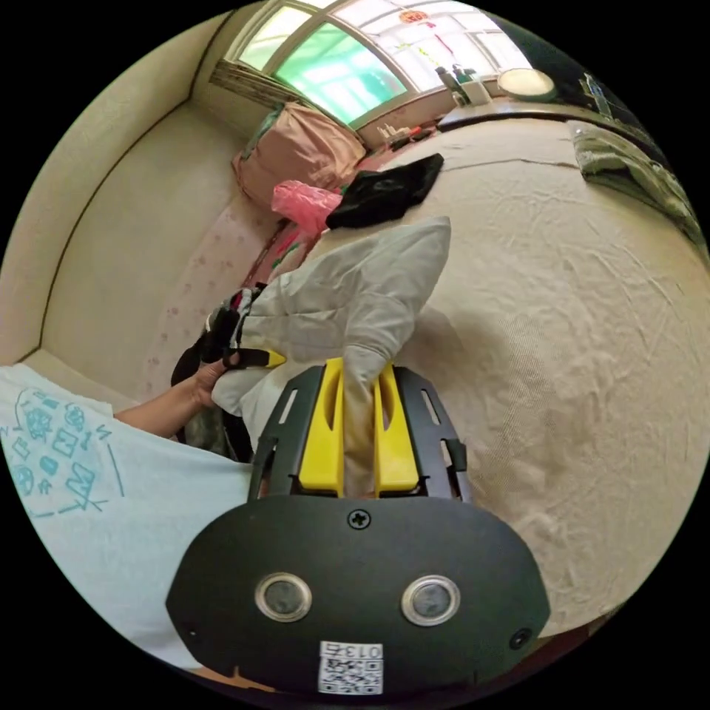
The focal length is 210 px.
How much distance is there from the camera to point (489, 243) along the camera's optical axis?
0.248 meters

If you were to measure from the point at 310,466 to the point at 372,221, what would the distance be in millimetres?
560

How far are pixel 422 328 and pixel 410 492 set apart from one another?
0.806 ft

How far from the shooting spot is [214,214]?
1.524m

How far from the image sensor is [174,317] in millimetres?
1649

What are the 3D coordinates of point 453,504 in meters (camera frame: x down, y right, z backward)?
(0.040, 0.027, -0.045)

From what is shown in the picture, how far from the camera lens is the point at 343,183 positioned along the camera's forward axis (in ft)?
3.872

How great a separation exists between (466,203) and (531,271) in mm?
219

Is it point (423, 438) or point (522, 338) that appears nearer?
point (423, 438)

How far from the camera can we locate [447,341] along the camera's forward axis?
24.6 cm

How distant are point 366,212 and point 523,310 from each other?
1.464 feet

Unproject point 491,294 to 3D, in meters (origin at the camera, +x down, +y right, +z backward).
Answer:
(-0.085, 0.176, -0.226)

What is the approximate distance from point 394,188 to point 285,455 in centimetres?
55.7

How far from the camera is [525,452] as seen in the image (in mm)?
148

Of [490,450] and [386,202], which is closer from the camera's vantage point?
[490,450]

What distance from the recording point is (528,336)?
183mm

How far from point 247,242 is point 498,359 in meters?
2.482

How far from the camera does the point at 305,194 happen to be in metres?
0.770

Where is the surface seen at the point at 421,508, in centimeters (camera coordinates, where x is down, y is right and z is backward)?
(4.0, 1.8, -4.6)

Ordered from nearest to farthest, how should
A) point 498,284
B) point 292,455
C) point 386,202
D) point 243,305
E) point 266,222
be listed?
1. point 292,455
2. point 498,284
3. point 386,202
4. point 243,305
5. point 266,222

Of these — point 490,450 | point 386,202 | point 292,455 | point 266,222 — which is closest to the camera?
point 292,455

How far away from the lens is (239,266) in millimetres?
1917

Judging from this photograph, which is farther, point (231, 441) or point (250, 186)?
point (250, 186)
